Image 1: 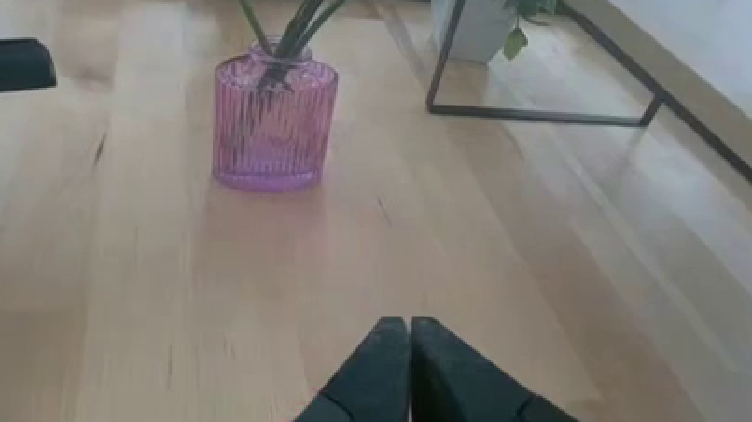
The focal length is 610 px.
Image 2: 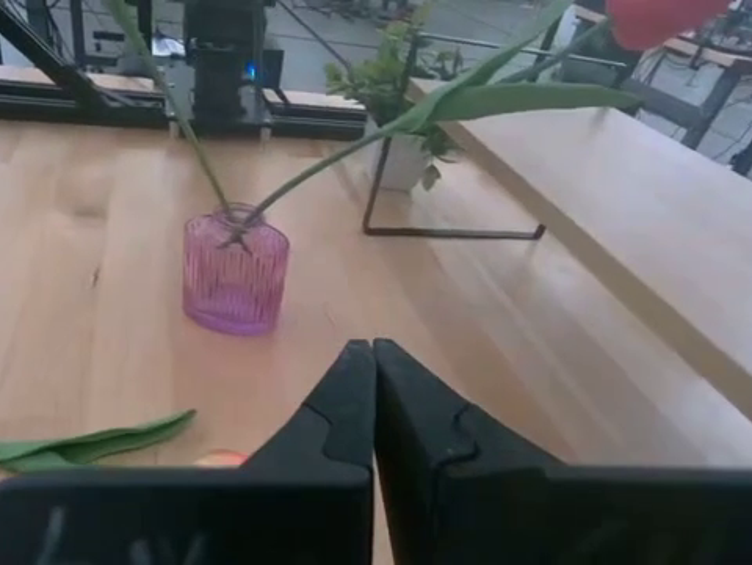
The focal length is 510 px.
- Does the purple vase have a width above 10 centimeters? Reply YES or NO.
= NO
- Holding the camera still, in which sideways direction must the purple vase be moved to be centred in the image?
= right
